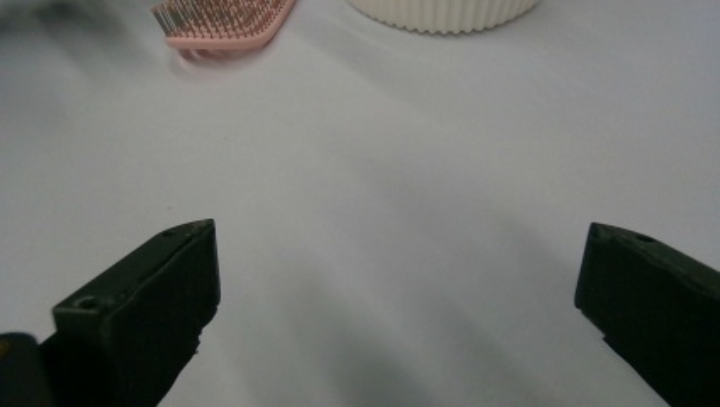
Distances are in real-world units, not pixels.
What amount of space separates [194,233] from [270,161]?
4.14 inches

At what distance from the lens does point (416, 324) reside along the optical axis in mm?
131

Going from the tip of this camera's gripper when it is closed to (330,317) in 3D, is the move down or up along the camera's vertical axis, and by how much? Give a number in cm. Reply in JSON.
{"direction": "down", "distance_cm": 3.6}

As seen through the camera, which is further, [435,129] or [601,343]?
[435,129]

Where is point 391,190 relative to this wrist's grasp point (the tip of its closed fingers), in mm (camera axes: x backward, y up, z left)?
(-53, 12, -5)

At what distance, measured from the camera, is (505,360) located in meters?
0.12

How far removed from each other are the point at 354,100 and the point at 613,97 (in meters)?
0.13

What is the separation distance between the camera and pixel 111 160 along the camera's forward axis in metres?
0.20

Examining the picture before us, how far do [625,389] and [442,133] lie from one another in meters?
0.12

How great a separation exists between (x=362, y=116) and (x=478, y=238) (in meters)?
0.09

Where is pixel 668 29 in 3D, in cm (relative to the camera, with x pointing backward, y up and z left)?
(-20.6, 9.8, -17.3)

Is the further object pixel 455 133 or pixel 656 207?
pixel 455 133

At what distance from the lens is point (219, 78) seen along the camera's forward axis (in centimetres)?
22.9

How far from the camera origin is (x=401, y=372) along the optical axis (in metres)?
0.12

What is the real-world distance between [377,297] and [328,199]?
51 mm

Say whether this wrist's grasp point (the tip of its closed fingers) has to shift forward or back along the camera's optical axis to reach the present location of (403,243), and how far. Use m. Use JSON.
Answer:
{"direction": "forward", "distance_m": 0.037}

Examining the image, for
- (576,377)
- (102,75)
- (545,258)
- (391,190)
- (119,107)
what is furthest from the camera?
(102,75)

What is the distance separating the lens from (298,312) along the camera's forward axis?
0.14m

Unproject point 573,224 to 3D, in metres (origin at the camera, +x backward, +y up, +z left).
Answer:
(-0.146, -0.009, -0.085)

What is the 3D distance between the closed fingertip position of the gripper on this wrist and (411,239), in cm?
4.1

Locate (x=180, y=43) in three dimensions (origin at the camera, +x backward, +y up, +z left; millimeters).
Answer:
(-245, 107, 119)

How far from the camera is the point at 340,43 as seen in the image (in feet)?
0.77

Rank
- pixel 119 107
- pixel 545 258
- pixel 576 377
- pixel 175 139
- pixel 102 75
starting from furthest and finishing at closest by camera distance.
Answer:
pixel 102 75, pixel 119 107, pixel 175 139, pixel 545 258, pixel 576 377

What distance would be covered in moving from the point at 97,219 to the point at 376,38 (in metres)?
0.19

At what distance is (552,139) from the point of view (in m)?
0.17

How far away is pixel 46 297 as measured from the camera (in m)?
0.15

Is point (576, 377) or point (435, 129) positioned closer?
point (576, 377)
